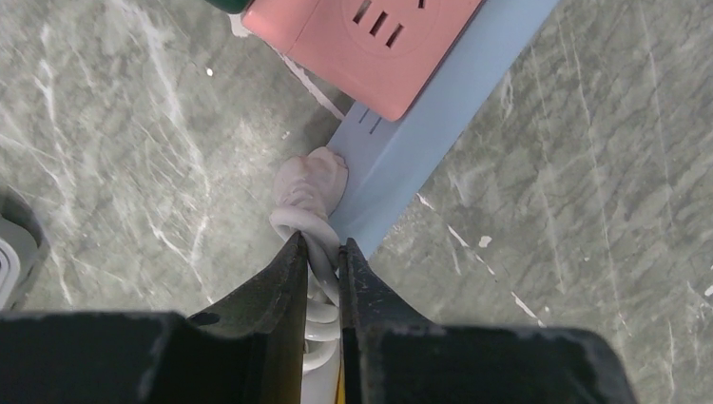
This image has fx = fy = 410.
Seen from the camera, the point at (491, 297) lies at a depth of 236 mm.
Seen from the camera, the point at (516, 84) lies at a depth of 195 mm.
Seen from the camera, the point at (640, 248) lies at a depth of 232 mm.
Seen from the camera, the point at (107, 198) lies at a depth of 199 mm.
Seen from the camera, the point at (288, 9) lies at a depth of 116 mm.
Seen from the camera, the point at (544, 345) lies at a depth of 34 mm.
